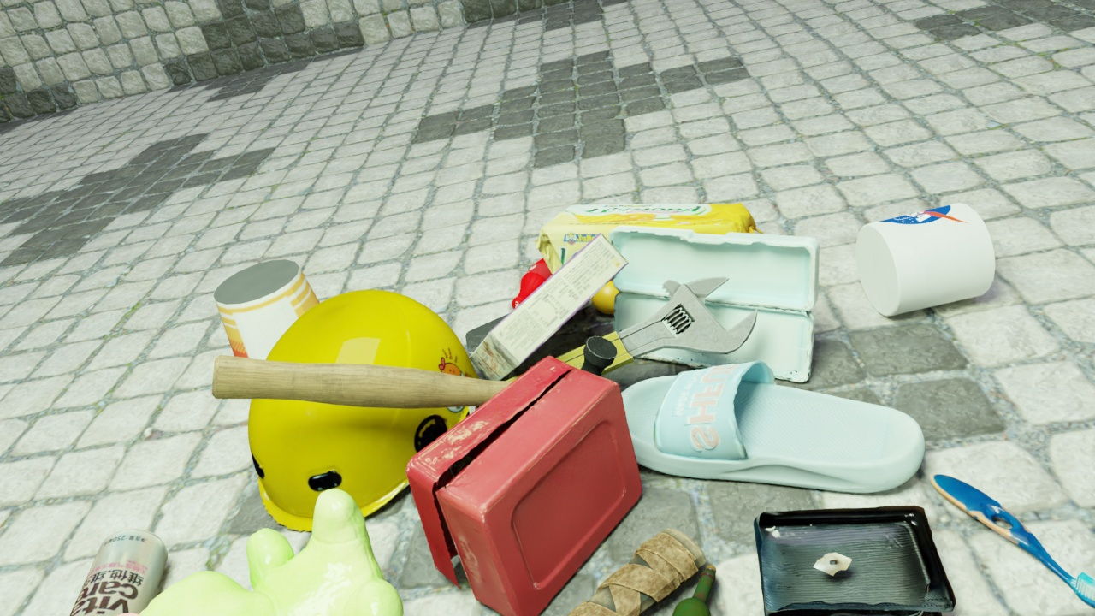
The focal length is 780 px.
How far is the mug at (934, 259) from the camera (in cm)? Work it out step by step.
Endpoints: (857, 275), (993, 245)
Real size ≈ 13.7 cm
Apparent size = √((993 − 857)² + (275 − 245)²) = 139 px
Distance from the camera = focal length × real size ÷ apparent size = 780 × 13.7 ÷ 139 = 76.9 cm
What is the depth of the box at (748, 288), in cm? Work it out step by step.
Endpoints: (614, 304), (815, 304)
Real size ≈ 18.9 cm
Apparent size = 815 − 614 = 201 px
Distance from the camera = focal length × real size ÷ apparent size = 780 × 18.9 ÷ 201 = 73.3 cm
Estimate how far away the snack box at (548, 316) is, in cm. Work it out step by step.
Endpoints: (477, 373), (614, 247)
Real size ≈ 17.9 cm
Apparent size = √((614 − 477)² + (373 − 247)²) = 186 px
Distance from the camera = focal length × real size ÷ apparent size = 780 × 17.9 ÷ 186 = 75.1 cm
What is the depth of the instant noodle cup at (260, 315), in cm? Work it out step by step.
Endpoints: (221, 323), (316, 296)
Real size ≈ 11.1 cm
Apparent size = √((316 − 221)² + (323 − 296)²) = 99 px
Distance from the camera = focal length × real size ÷ apparent size = 780 × 11.1 ÷ 99 = 87.5 cm
